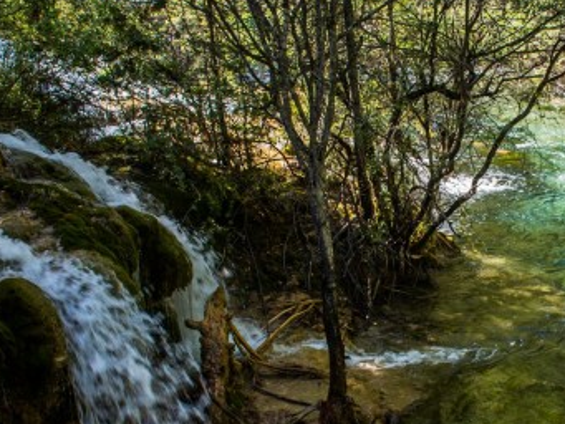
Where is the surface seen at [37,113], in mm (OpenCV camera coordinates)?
(-2582, -1054, 8444)

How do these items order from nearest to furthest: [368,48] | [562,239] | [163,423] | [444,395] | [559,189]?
[163,423] → [444,395] → [368,48] → [562,239] → [559,189]

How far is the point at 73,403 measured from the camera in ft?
15.7

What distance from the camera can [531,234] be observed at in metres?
10.2

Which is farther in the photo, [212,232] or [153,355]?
[212,232]

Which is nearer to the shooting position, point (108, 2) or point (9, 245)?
point (9, 245)

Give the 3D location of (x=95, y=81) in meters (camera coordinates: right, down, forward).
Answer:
(-1.92, -1.37, 8.15)

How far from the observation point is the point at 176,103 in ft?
26.9

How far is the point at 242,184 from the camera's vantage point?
27.9 feet

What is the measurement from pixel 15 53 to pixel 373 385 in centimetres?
534

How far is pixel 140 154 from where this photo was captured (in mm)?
8172

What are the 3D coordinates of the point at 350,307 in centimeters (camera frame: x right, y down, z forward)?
(78, 109, 798)

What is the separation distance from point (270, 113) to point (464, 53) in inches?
81.4

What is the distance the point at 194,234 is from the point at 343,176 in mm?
1736

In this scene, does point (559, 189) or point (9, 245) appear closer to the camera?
point (9, 245)

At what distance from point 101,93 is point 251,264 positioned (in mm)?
2468

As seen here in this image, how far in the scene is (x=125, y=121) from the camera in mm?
8287

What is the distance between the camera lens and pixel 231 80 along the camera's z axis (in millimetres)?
8100

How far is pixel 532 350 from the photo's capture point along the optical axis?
6877mm

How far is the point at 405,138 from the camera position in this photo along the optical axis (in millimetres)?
8080

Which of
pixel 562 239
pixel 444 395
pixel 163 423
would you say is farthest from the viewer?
pixel 562 239

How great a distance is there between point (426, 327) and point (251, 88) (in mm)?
3152

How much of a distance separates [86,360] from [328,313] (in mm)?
1637
